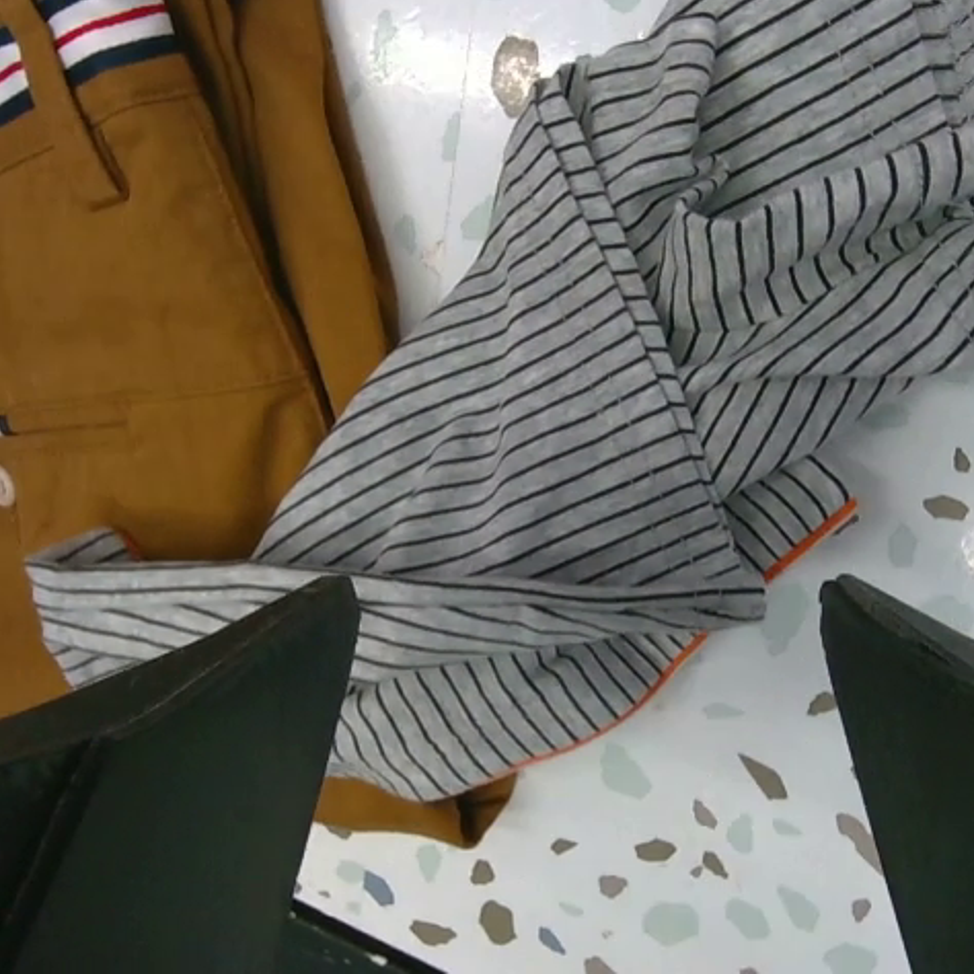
1. Left or right of the gripper: the striped cloth located at (773, 212)? Answer in JSON.
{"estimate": "right"}
2. Is the striped fabric located at (103, 27) right of the gripper or left of it? Answer in JSON.
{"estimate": "left"}
3. Compute the distance along the gripper's forward axis from the finger tips to the striped fabric located at (103, 27). [inches] Answer in JSON.
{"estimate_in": 4.8}
4. How far should the end effector advance along its axis to be level with the striped cloth located at (773, 212) in inches? Answer in JSON.
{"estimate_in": 2.7}
